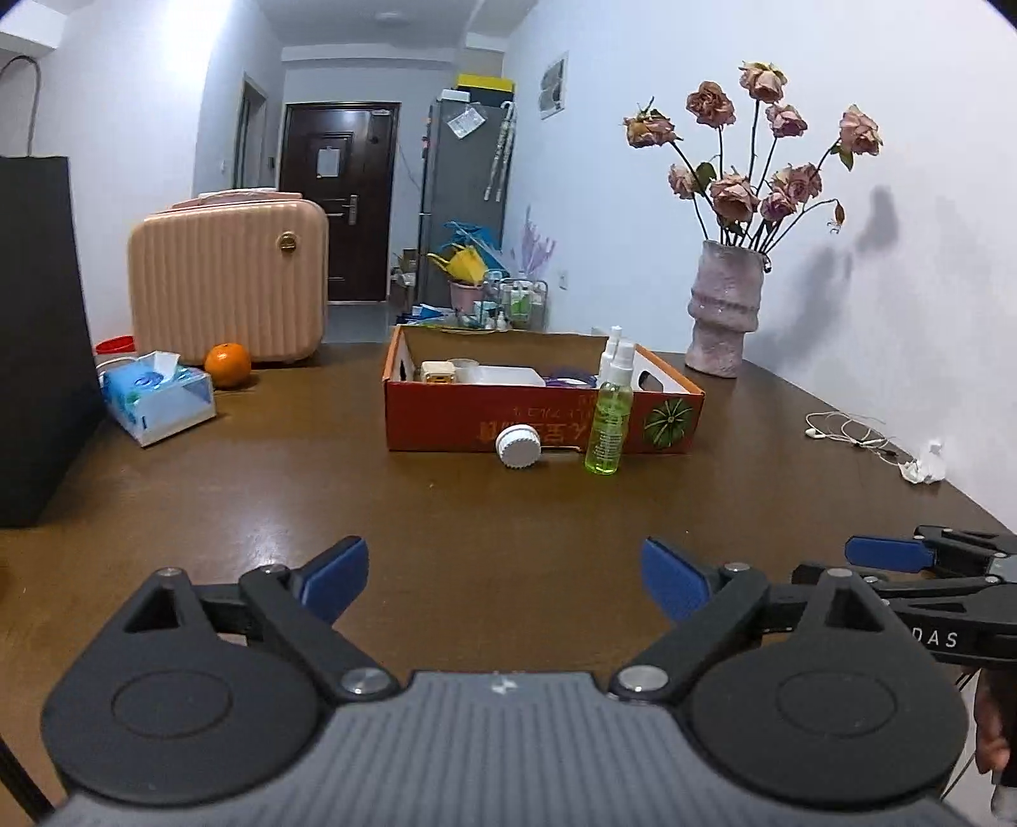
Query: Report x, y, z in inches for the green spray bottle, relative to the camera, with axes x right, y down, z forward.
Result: (3.7, -0.2, 16.7)
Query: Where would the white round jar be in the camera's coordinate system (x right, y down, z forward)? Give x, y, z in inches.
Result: (0.5, 0.9, 16.8)
